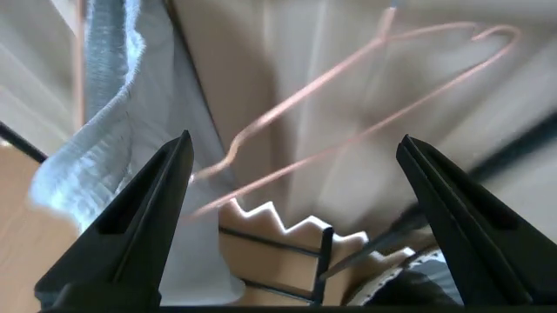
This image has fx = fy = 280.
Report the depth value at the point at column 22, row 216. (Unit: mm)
1041 mm
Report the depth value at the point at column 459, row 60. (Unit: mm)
384 mm
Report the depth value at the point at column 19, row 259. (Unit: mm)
980 mm
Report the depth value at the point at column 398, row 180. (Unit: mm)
696 mm
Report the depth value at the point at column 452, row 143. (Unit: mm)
538 mm
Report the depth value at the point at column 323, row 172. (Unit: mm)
761 mm
